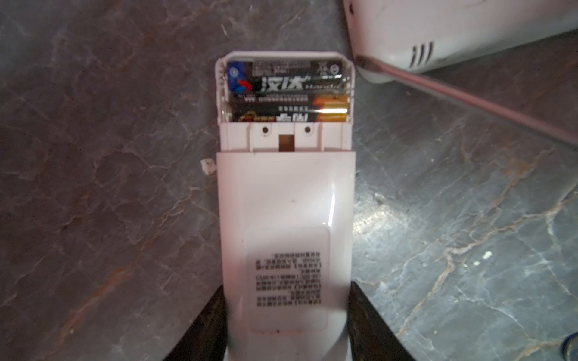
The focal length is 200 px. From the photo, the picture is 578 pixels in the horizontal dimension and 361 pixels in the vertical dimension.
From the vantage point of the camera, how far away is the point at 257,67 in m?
0.07

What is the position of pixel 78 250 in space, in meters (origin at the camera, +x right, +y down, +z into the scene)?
(-0.099, 0.032, 0.097)

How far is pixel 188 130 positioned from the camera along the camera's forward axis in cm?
8.9

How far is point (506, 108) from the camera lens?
0.09 meters

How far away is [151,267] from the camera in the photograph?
0.320 ft

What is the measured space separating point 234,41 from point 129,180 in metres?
0.07

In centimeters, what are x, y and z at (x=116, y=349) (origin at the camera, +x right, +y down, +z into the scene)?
(-8.7, 8.1, 10.3)

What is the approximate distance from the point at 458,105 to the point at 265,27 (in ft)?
0.29

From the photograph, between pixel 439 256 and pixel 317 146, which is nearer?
pixel 317 146

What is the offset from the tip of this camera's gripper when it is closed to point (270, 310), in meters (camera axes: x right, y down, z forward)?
(-0.005, -0.003, -0.015)

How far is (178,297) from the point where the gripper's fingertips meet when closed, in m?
0.05

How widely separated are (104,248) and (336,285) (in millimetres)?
108

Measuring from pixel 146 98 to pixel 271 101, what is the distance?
2.23 inches

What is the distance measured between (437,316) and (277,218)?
0.316 feet

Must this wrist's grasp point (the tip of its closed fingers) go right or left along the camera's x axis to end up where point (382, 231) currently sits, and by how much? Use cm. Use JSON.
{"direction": "right", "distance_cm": 4.6}

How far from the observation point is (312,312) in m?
0.08

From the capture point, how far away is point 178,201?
9.3 cm

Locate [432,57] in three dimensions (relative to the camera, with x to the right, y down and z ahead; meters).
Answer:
(0.052, -0.041, 0.072)

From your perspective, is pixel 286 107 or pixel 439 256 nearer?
pixel 286 107

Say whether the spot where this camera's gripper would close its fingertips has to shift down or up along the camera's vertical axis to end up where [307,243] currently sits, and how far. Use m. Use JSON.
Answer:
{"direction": "up", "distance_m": 0.028}

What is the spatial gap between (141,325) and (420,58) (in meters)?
0.17

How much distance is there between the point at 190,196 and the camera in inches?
3.66

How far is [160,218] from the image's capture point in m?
0.09

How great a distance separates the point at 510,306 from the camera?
10.0cm

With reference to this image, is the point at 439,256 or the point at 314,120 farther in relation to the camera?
the point at 439,256
